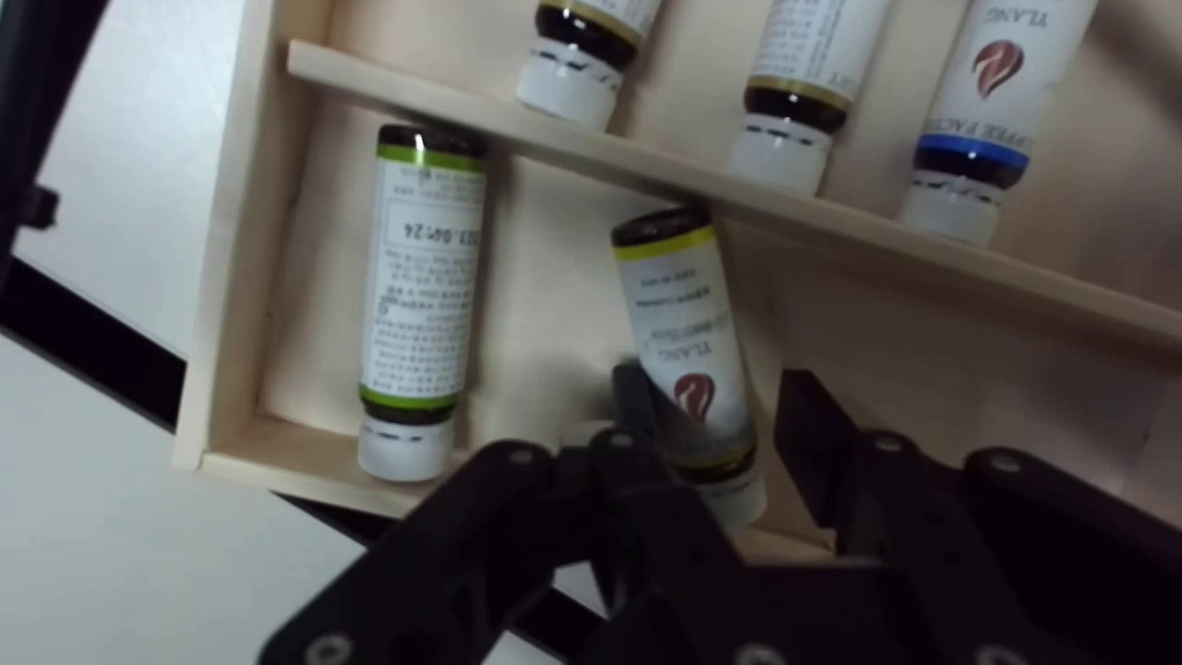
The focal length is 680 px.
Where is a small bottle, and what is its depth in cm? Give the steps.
Position in the image: (1019, 40)
Endpoints: (940, 87), (1037, 127)
Size in the image = √((1037 − 940)² + (127 − 87)²) = 105 px
True size ≈ 2.2 cm
Distance from the camera = focal length × true size / size in the image = 680 × 2.2 / 105 = 14.2 cm
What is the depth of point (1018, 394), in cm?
19.2
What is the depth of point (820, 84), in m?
0.144
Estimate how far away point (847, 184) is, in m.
0.171
